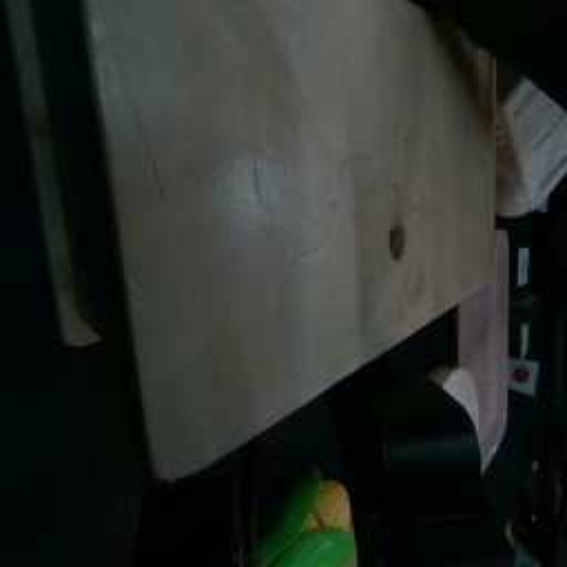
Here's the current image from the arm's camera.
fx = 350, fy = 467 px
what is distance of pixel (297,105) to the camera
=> 2.7 in.
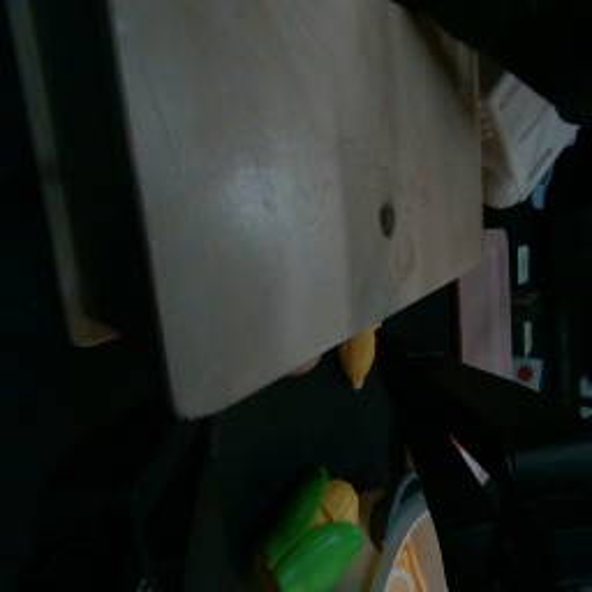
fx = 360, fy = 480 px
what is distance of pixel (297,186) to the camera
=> 3.2 in.
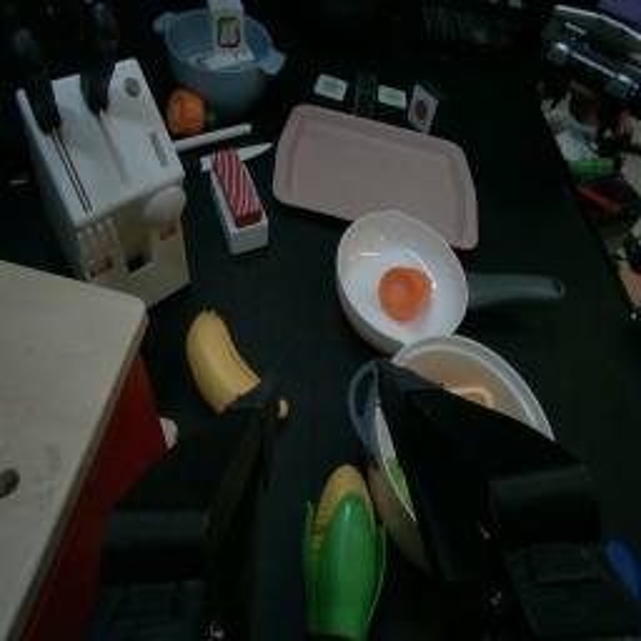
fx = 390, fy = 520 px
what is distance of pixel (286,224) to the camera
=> 14.3 in.
